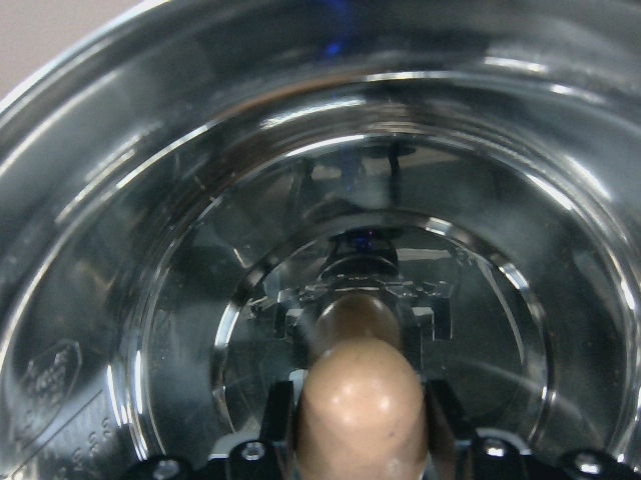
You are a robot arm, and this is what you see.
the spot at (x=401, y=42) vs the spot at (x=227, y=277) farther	The spot at (x=227, y=277)
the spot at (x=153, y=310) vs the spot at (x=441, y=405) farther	The spot at (x=153, y=310)
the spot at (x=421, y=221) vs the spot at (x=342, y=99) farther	The spot at (x=421, y=221)
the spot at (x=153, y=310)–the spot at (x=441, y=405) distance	10.3 centimetres
